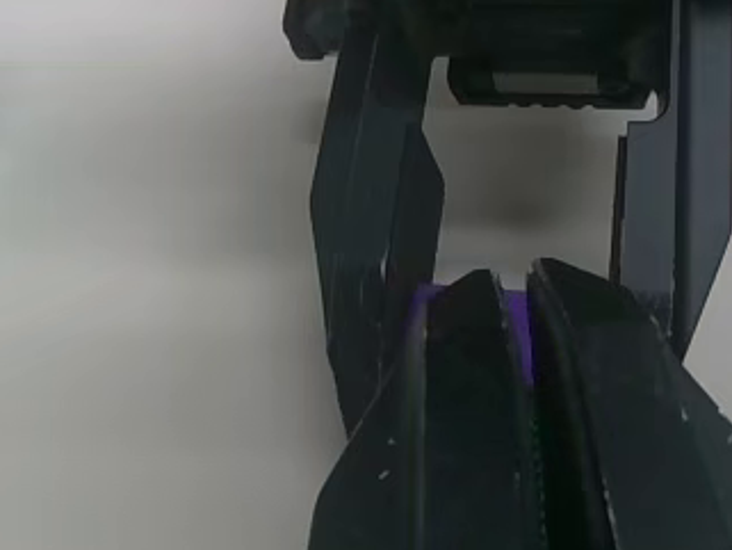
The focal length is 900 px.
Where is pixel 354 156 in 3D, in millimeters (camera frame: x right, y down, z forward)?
(-2, -17, 129)

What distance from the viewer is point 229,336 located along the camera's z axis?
0.526ft

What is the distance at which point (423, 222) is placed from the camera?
5.26 inches

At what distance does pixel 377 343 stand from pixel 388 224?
0.055ft

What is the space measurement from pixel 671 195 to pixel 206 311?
0.09m

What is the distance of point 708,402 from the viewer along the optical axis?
0.07m

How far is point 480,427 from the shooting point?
0.222ft

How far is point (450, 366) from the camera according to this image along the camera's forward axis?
74 mm

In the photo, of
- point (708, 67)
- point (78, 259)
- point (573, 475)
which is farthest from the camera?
point (78, 259)

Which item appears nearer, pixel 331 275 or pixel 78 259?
pixel 331 275

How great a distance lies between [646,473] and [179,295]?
11.8cm

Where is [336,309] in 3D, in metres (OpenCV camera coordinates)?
(-0.004, 0.004, 0.120)

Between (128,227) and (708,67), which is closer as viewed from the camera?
(708,67)

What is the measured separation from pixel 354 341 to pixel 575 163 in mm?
76

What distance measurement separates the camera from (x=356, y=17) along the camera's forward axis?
0.469ft

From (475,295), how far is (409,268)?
0.130 ft

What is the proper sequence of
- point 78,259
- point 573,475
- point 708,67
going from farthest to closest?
point 78,259, point 708,67, point 573,475

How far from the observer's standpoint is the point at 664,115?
0.389 feet

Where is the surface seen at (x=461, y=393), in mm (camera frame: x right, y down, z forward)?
(7, 9, 71)

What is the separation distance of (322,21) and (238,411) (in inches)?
2.61

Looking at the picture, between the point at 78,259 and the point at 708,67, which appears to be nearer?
the point at 708,67

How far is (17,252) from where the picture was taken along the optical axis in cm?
18.0

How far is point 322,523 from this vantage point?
67 millimetres
